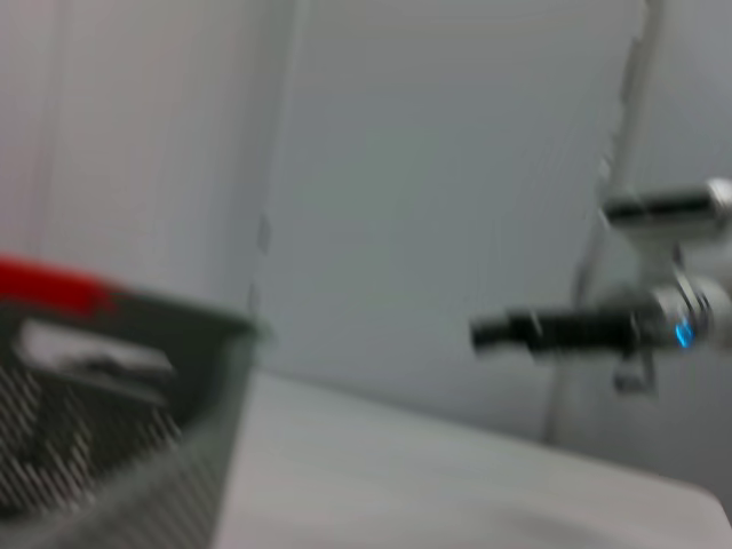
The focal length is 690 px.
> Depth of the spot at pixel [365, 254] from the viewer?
approx. 87 cm
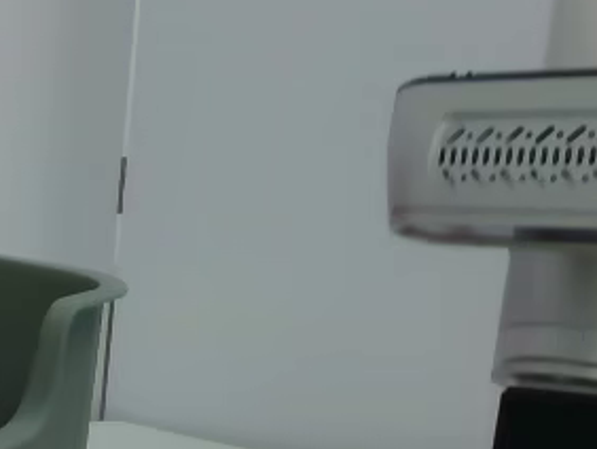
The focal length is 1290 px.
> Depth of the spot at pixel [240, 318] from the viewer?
approx. 97 cm
